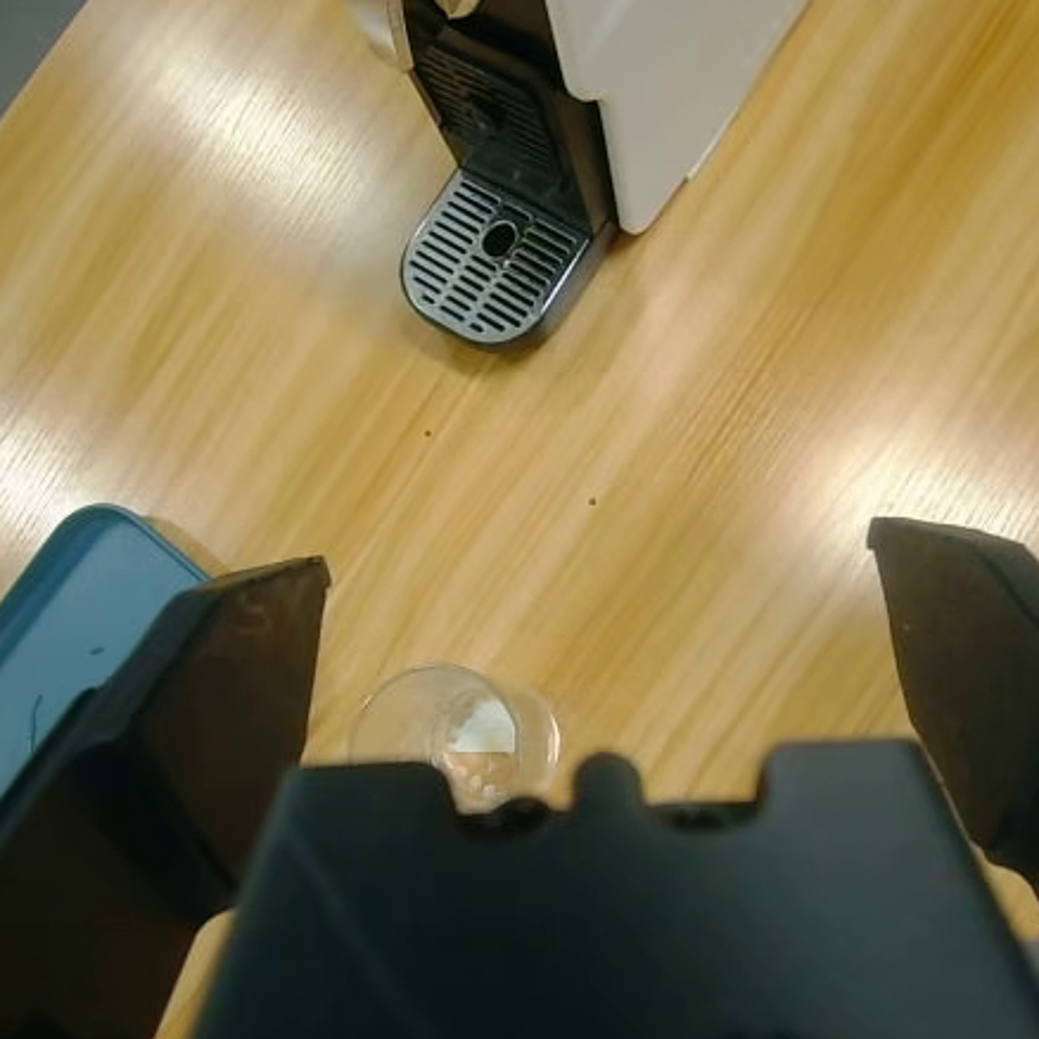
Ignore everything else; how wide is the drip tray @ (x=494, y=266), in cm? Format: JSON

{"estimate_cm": 8.6}

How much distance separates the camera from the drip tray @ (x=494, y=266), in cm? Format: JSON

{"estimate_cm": 35.0}

